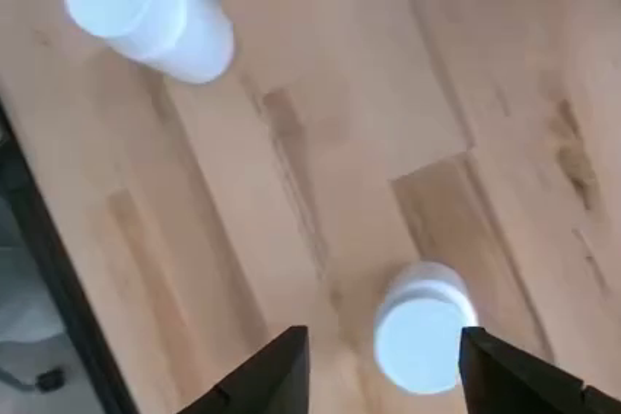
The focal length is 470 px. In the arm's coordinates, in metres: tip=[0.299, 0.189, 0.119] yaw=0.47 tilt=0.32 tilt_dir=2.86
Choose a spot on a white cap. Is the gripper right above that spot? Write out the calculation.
White cap: at (427, 311)
Spot straight below the gripper: (416, 292)
Error right in the image ≈ 0.004 m
Error up in the image ≈ -0.005 m
Image right, in the arm's axes = (cos(yaw), sin(yaw)) = (cos(0.47), sin(0.47)) = (0.892, 0.453)
Image up, in the arm's axes = (-sin(yaw), cos(yaw)) = (-0.453, 0.892)
Move = error right × image right + error up × image up = 0.004 × (0.892, 0.453) + (-0.005) × (-0.453, 0.892) = (0.006, -0.003) m
Target = tip + move = (0.299, 0.189) + (0.006, -0.003) = (0.305, 0.186) m
Distance to move = √(0.006² + (-0.003)²) = 0.007 m
Lined up (within 0.02 m)? 0.007 < 0.02, so yes
